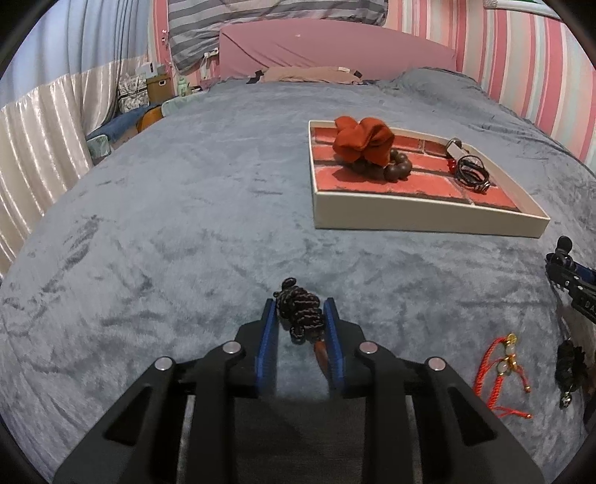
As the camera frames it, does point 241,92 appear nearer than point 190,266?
No

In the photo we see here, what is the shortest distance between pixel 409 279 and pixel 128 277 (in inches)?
8.65

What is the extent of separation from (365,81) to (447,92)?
709mm

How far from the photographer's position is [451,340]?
0.377 ft

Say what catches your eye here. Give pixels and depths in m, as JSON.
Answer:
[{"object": "amber teardrop pendant", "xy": [302, 319], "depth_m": 0.108}]

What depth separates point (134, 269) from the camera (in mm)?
156

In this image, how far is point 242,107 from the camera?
1.918 ft

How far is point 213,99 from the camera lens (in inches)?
29.16

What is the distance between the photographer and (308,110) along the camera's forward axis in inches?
21.17

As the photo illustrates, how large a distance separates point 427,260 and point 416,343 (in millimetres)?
72

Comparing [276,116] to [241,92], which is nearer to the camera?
[276,116]

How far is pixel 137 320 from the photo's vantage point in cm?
12.5

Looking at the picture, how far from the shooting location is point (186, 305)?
0.138 metres

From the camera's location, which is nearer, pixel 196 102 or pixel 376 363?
pixel 376 363

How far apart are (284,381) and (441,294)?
121mm

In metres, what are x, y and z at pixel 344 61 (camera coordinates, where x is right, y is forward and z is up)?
(0.347, 1.309, 1.386)

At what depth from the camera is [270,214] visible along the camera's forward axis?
0.670 feet

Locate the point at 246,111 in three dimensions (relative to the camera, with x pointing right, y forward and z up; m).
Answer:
(-0.144, 0.539, 0.361)
